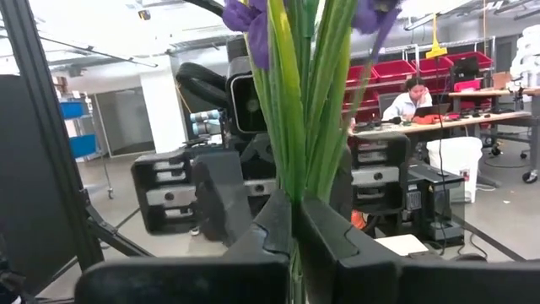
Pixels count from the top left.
Which one is closer up, the surface at (x=83, y=250) or the surface at (x=428, y=16)? Answer: surface at (x=83, y=250)
what is distance of the surface at (x=79, y=122) to the camera
Measure in m. Answer: 3.75
Would you say the surface at (x=168, y=77) sits under 9.6 m away from the camera? Answer: Yes.
I'd like the distance from the camera to the surface at (x=500, y=27). Measure in m. Answer: 3.79
What is the Euclidean distance between the surface at (x=168, y=77) and the surface at (x=143, y=48) in m? Answer: 0.55
What's the distance from my viewpoint to the surface at (x=143, y=48) in m? Answer: 4.33
